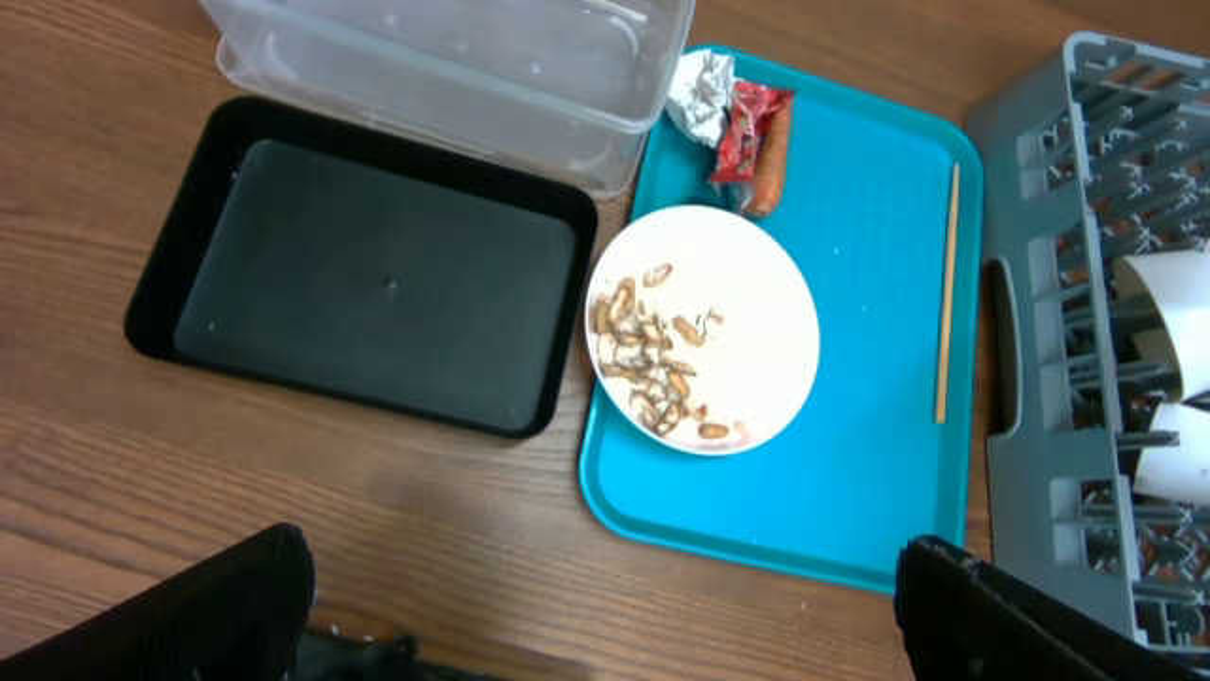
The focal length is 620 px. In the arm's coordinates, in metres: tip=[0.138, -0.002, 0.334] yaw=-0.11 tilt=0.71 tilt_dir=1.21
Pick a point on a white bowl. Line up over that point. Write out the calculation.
White bowl: at (738, 277)
Where the gripper would land: (498, 501)
Error right in the image: about 0.173 m
Error up in the image: about 0.169 m
Image right, in the arm's axes = (cos(yaw), sin(yaw)) = (cos(-0.11), sin(-0.11)) = (0.994, -0.110)
Image up, in the arm's axes = (-sin(yaw), cos(yaw)) = (0.110, 0.994)
Move = error right * image right + error up * image up = 0.173 * (0.994, -0.110) + 0.169 * (0.110, 0.994) = (0.191, 0.149) m
Goal = tip + move = (0.138, -0.002) + (0.191, 0.149) = (0.329, 0.147) m
Length of the move = sqrt(0.191^2 + 0.149^2) = 0.242 m
Lined up before the move (within 0.02 m)? 0.242 >= 0.02, so no
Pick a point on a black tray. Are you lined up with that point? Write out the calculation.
Black tray: at (367, 265)
Where the gripper would land: (498, 501)
Error right in the image: about -0.101 m
Error up in the image: about 0.163 m
Image right, in the arm's axes = (cos(yaw), sin(yaw)) = (cos(-0.11), sin(-0.11)) = (0.994, -0.110)
Image up, in the arm's axes = (-sin(yaw), cos(yaw)) = (0.110, 0.994)
Move = error right * image right + error up * image up = -0.101 * (0.994, -0.110) + 0.163 * (0.110, 0.994) = (-0.082, 0.173) m
Goal = tip + move = (0.138, -0.002) + (-0.082, 0.173) = (0.056, 0.171) m
Length of the move = sqrt((-0.082)^2 + 0.173^2) = 0.191 m
Lined up (within 0.02 m)? 0.191 >= 0.02, so no
